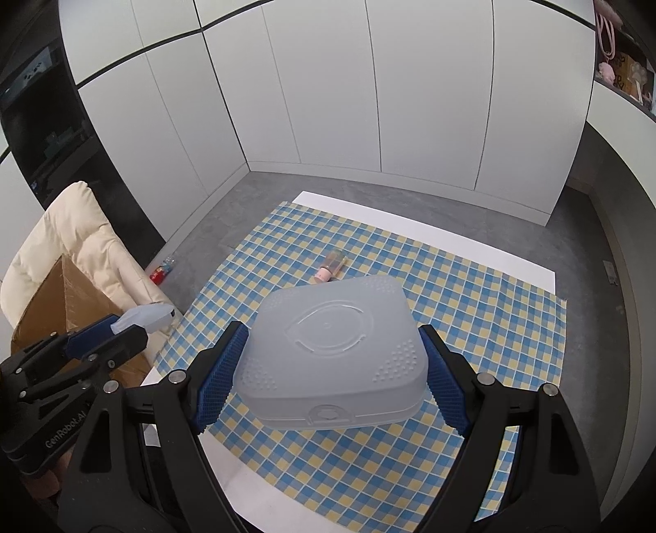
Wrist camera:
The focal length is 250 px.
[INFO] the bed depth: Not in this picture.
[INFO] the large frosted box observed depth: 10.0 cm.
